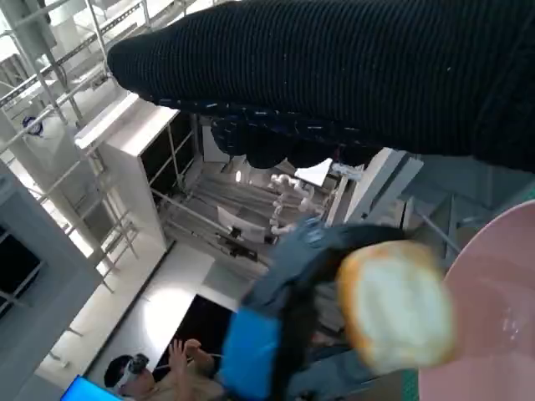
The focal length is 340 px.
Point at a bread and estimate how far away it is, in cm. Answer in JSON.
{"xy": [393, 291], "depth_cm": 12.3}
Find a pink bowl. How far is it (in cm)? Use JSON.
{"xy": [500, 368], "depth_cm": 22.6}
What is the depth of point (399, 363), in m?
0.120
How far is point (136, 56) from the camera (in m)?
0.088
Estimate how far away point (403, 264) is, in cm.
12.5
